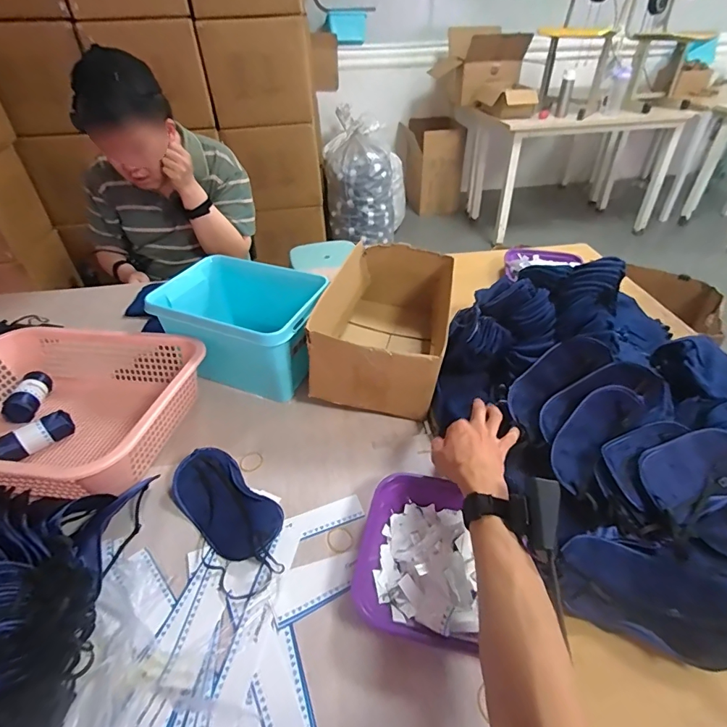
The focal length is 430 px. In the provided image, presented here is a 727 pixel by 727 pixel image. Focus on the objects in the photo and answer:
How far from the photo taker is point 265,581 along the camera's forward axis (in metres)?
0.501

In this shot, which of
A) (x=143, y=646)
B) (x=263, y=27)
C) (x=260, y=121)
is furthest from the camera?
(x=260, y=121)

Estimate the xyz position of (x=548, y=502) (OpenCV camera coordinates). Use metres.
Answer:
(0.176, 0.132, 0.406)

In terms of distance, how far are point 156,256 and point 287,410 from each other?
828 millimetres

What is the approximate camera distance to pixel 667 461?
55.2 cm

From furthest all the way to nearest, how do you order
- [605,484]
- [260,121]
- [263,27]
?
[260,121] → [263,27] → [605,484]

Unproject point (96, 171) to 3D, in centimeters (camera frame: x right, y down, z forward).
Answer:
(-73.3, -52.7, 117.9)

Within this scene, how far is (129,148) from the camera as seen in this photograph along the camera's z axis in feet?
3.093

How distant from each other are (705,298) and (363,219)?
5.757 feet

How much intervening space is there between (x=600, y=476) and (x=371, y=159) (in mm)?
2299

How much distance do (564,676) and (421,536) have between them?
0.234 meters

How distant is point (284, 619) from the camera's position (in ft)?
1.557

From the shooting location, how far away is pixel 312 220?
2382mm

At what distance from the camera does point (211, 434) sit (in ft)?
2.388

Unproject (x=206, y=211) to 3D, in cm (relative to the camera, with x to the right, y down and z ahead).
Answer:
(-43.1, -41.6, 117.0)

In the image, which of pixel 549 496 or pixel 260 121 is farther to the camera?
pixel 260 121

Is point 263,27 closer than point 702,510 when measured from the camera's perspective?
No

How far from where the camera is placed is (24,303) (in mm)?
1039

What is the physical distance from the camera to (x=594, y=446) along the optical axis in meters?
0.558

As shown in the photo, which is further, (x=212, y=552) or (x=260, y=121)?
(x=260, y=121)

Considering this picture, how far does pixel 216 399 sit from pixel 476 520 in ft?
1.627

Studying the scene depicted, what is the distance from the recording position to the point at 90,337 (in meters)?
0.764

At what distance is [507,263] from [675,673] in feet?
2.739
